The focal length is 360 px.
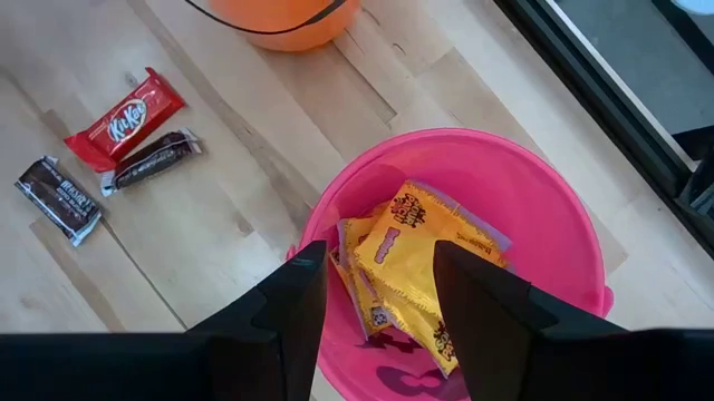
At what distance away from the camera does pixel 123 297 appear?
27.2 centimetres

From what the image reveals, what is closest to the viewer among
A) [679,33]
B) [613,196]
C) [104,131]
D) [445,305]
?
[445,305]

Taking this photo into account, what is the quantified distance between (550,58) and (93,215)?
0.38m

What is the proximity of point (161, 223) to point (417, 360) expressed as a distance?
0.696 feet

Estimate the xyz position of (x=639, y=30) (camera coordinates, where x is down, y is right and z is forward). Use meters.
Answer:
(-0.565, 0.959, 1.211)

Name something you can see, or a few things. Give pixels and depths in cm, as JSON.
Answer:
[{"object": "pink bucket", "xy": [538, 226], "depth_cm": 20.2}]

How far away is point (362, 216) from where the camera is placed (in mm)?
249

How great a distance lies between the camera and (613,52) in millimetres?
1200

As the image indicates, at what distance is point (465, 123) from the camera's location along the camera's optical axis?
295mm

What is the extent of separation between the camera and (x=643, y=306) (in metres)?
0.29

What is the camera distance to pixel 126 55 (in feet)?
0.94

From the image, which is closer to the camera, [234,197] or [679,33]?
[234,197]

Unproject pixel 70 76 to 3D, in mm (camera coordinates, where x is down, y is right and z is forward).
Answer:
(-96, -225, 284)

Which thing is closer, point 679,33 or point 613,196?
point 613,196

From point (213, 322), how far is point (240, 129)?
24.7 centimetres

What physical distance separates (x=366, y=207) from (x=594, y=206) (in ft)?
0.63

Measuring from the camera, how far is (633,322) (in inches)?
11.33

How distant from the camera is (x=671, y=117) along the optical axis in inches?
46.73
